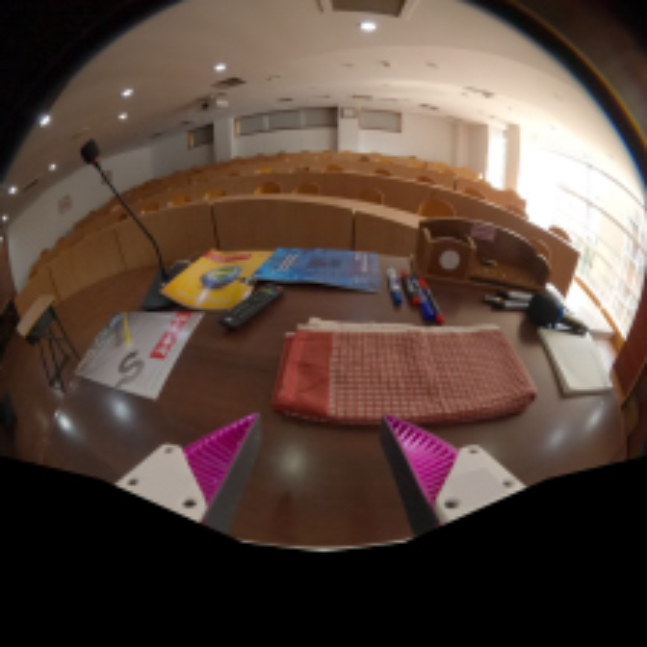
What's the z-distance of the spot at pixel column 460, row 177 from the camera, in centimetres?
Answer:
About 297.7 cm.
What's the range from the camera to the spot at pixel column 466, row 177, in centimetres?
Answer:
Close to 340.6 cm.
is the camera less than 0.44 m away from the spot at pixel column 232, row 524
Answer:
Yes
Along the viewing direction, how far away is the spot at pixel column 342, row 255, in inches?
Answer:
It's about 25.4 in away.
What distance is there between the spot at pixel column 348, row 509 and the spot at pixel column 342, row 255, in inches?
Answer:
Roughly 22.6 in in a straight line.
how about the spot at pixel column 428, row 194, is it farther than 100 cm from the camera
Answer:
Yes
